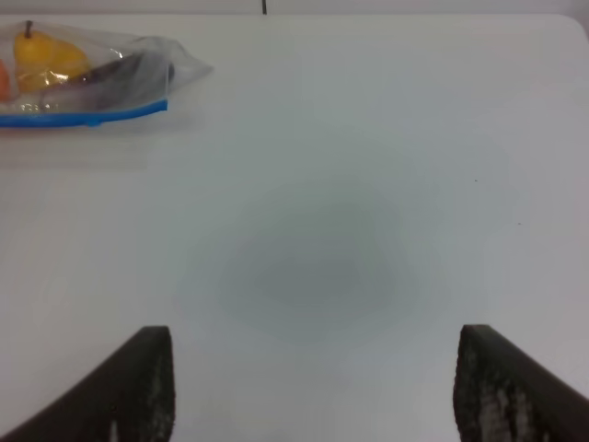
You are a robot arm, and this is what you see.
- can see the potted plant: no
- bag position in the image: 87,78
